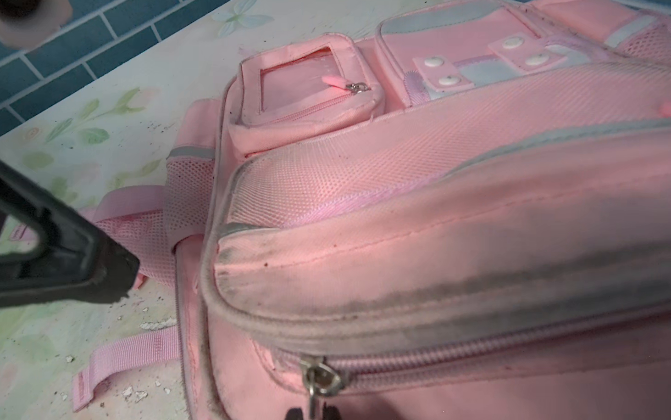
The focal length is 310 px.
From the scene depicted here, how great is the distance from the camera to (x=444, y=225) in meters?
0.113

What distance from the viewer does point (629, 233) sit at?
9.9 centimetres

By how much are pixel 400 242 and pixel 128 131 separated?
15.74 inches

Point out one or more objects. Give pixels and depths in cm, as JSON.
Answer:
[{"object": "pink strap", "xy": [128, 356], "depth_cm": 20.7}]

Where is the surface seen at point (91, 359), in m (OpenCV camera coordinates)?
(-0.185, 0.106, 0.209)

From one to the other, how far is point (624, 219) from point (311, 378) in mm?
107

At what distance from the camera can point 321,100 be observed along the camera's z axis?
245 mm

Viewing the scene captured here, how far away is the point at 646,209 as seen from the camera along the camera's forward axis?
103 millimetres

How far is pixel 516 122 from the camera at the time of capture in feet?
0.496

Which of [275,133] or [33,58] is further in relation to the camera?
[33,58]

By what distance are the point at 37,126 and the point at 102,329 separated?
0.348 metres

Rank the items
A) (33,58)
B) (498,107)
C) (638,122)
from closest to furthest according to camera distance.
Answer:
(638,122), (498,107), (33,58)

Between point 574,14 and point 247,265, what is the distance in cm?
31.2

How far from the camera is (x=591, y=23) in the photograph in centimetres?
25.7

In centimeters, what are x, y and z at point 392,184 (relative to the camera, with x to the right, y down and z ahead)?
(2.3, -0.9, 13.3)

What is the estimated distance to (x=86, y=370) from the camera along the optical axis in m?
0.210

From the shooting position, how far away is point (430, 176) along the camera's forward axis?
0.434 ft

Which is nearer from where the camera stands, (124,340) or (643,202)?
(643,202)
